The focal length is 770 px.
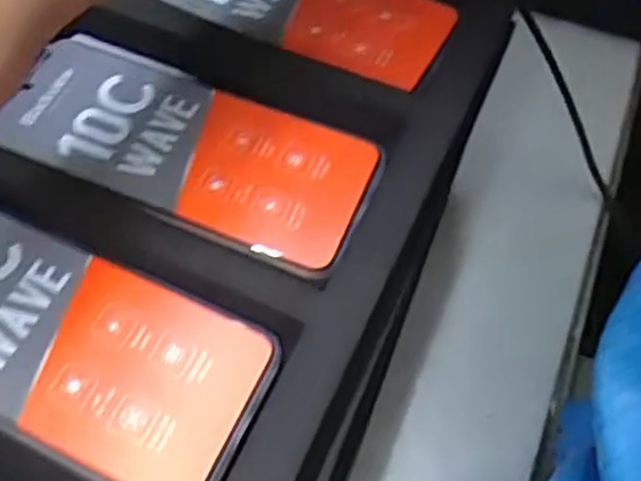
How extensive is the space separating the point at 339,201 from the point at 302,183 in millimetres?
19

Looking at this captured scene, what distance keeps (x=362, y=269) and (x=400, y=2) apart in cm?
17.8

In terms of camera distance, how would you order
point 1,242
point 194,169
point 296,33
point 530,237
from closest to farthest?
point 1,242
point 194,169
point 296,33
point 530,237

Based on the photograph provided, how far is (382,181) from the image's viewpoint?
33.1 centimetres

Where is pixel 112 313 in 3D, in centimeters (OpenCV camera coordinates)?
(-8.1, 2.8, 28.8)

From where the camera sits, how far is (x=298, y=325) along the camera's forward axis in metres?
0.288

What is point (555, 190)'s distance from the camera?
563 millimetres

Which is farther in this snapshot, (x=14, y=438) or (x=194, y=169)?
(x=194, y=169)

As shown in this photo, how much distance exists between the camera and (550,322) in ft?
1.584

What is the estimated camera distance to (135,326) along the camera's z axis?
0.939 ft

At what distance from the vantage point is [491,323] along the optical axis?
476mm

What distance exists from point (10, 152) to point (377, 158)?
0.163 metres

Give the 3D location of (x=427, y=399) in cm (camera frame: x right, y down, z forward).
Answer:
(5.6, 8.8, 44.1)

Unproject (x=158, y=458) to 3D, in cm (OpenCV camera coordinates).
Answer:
(-5.7, 7.5, 25.9)

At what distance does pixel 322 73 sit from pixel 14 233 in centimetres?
16.3

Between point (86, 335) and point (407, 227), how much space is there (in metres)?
0.133

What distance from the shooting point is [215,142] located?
0.340 metres

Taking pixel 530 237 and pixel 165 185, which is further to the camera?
pixel 530 237

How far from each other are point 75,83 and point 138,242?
0.102 metres

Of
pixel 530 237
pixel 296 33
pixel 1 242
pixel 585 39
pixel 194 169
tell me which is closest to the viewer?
pixel 1 242

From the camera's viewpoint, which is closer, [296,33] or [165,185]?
[165,185]

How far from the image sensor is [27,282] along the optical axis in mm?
290

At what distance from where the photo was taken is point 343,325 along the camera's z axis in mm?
288
